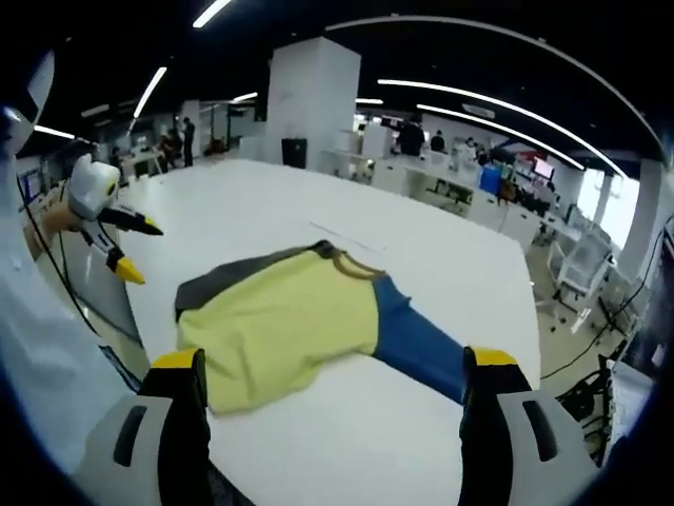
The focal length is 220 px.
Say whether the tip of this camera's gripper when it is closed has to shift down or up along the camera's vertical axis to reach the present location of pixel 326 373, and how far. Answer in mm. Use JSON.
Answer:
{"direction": "down", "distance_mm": 118}

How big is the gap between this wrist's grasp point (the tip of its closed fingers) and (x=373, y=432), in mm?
196

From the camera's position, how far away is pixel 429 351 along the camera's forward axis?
32.4 centimetres

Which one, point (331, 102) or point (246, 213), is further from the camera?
point (331, 102)

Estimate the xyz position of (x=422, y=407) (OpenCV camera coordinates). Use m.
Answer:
(0.126, 0.217, 0.242)

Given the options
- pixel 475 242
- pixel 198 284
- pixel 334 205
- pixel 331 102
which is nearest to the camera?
pixel 198 284

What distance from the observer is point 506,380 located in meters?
0.061

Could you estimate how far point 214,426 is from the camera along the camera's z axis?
0.624 feet

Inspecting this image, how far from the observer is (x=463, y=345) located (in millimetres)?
339

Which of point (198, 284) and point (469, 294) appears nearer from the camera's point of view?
point (198, 284)

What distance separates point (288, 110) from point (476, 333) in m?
3.483

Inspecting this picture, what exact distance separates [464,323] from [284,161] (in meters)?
2.837

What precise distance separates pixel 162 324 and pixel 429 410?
1.525 feet

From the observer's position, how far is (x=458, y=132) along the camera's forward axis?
4844 millimetres

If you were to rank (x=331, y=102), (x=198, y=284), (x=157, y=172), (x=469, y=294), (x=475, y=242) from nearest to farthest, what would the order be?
1. (x=198, y=284)
2. (x=469, y=294)
3. (x=475, y=242)
4. (x=331, y=102)
5. (x=157, y=172)

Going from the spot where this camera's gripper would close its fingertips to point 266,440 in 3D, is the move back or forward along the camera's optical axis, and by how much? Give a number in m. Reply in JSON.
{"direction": "forward", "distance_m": 0.065}

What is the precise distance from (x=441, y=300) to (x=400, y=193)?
7.001 ft

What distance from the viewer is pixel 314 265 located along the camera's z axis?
0.517m

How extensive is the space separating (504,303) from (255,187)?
1122 mm

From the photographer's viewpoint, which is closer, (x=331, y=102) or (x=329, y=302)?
(x=329, y=302)

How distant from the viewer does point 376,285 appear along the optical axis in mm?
470

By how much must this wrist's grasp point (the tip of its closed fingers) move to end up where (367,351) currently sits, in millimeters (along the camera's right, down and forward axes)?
(42, 99, 199)

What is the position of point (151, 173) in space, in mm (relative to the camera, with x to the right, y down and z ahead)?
(-4207, -1858, 3624)

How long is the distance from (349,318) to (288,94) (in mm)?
3469

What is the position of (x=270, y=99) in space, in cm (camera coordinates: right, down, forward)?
(-101.3, -246.9, 285.4)

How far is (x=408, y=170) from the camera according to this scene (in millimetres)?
2244

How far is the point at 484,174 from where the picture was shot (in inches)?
72.96
